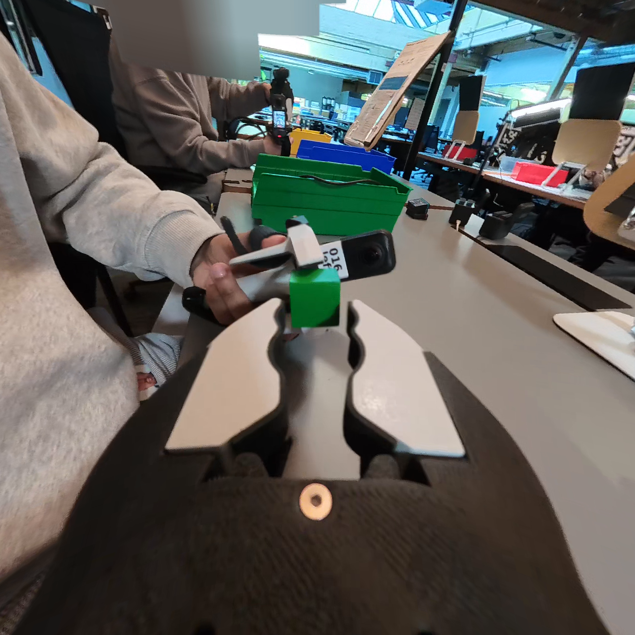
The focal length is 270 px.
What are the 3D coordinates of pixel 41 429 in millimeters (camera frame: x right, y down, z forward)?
(-192, 78, 185)

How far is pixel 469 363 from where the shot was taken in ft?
0.95

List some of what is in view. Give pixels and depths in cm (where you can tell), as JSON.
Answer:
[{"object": "grey table", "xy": [498, 343], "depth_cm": 32.3}, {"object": "white base plate", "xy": [598, 333], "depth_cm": 36.2}, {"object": "cube", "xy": [314, 299], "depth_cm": 13.3}, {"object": "blue bin", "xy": [343, 156]}, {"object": "green bin", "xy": [326, 202], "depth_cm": 48.4}, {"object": "seated person", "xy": [172, 113], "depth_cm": 79.2}]

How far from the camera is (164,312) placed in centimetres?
42.8

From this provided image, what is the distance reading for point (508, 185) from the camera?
182.9 cm

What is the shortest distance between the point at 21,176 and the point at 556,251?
10.253ft

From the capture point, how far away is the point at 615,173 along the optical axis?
0.33m

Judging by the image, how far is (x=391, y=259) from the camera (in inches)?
10.39

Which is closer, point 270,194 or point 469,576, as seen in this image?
point 469,576

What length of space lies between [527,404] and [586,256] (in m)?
1.89

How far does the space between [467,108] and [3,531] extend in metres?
3.21

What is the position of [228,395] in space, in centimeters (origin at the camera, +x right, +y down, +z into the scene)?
(-2.6, 2.2, 7.6)

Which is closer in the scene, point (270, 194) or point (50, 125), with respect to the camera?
point (50, 125)

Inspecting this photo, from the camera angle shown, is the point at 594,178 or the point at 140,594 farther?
the point at 594,178

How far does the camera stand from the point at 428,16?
481.6 centimetres

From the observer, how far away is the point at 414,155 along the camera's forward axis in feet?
5.08

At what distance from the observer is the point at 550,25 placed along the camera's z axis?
4817 millimetres

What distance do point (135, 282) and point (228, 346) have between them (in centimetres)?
167.7
